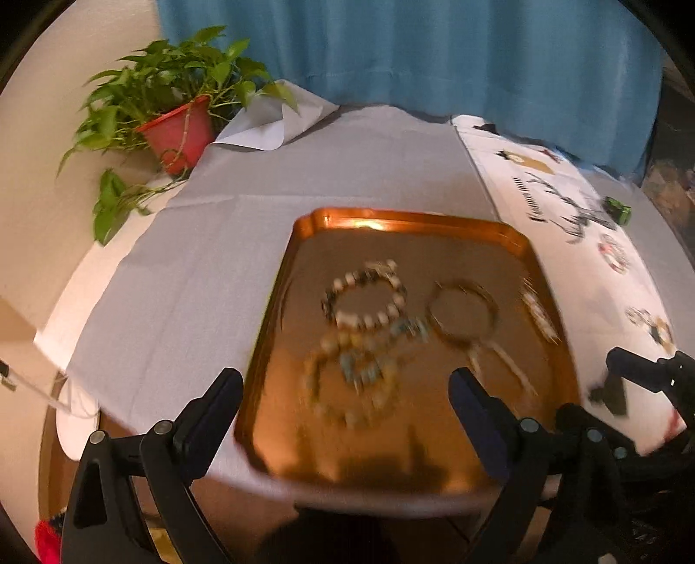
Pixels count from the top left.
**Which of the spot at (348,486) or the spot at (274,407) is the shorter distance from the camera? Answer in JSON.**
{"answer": "spot at (348,486)"}

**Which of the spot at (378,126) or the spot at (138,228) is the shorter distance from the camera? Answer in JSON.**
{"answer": "spot at (138,228)"}

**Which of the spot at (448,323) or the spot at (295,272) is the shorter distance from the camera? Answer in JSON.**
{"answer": "spot at (448,323)"}

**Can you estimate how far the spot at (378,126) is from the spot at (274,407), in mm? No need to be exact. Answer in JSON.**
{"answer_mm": 526}

